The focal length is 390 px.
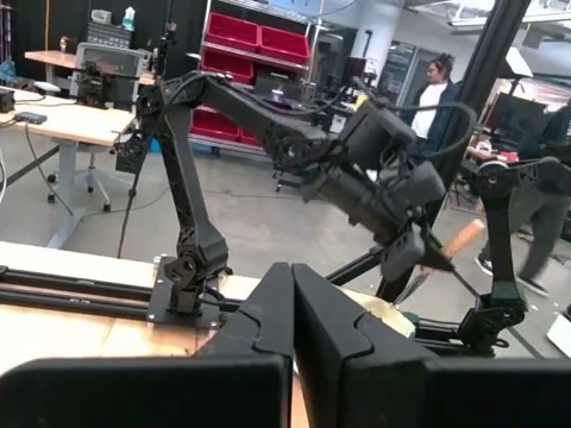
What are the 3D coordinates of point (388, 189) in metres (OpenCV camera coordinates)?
(0.126, -0.030, 0.487)

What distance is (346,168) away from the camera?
1.591 feet

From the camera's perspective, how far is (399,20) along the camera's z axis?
15.840ft

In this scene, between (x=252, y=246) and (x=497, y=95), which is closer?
(x=252, y=246)

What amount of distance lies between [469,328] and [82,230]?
7.483ft

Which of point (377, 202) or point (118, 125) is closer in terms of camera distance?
point (377, 202)

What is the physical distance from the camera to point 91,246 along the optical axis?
2226mm

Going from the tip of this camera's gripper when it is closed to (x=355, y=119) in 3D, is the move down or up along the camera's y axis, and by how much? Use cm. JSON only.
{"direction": "up", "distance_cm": 13.5}

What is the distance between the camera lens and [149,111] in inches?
22.93

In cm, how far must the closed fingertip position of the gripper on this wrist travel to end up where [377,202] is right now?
39.7

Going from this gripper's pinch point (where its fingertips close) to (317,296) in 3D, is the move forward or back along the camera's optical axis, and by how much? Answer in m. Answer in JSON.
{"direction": "back", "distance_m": 0.028}

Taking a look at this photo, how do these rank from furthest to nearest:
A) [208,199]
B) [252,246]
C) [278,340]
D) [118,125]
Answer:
[208,199]
[252,246]
[118,125]
[278,340]

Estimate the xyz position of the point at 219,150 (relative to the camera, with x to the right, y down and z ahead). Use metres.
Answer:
(-0.795, -0.757, 4.551)

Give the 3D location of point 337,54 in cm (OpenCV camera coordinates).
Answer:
(58.3, -183.8, 448.4)

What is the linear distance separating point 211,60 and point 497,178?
362.8 cm

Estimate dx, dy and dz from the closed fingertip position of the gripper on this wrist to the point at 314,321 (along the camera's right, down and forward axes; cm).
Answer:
(0.4, 0.1, -3.6)

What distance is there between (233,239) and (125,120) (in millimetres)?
1155

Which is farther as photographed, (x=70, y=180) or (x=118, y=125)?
(x=70, y=180)

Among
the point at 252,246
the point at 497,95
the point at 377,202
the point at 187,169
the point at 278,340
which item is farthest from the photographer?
the point at 497,95

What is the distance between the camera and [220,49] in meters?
3.738

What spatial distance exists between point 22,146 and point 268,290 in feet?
12.879

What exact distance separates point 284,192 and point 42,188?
2.288 metres

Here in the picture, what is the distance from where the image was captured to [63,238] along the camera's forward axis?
85.45 inches

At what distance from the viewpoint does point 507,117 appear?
5.143 m

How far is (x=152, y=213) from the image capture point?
2844 millimetres

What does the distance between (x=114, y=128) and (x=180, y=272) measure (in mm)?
1591

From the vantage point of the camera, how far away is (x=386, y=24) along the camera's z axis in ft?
15.756
